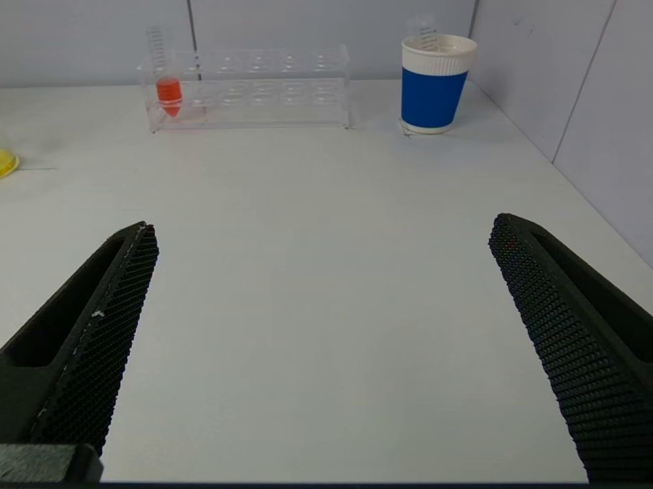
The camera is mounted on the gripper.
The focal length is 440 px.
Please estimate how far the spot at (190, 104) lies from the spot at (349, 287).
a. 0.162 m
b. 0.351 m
b.

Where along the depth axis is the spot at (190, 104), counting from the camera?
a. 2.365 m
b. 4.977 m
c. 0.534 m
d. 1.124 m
c.

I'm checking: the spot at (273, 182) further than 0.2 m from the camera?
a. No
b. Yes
b.

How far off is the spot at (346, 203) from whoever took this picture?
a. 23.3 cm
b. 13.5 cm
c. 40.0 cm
c.

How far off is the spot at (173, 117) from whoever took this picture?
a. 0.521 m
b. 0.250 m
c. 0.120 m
a.

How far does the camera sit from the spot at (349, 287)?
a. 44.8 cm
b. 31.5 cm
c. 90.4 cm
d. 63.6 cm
b.

